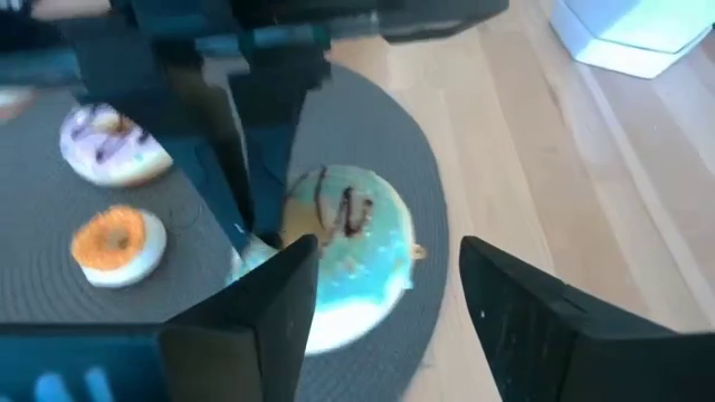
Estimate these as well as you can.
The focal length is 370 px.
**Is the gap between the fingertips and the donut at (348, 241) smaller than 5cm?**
yep

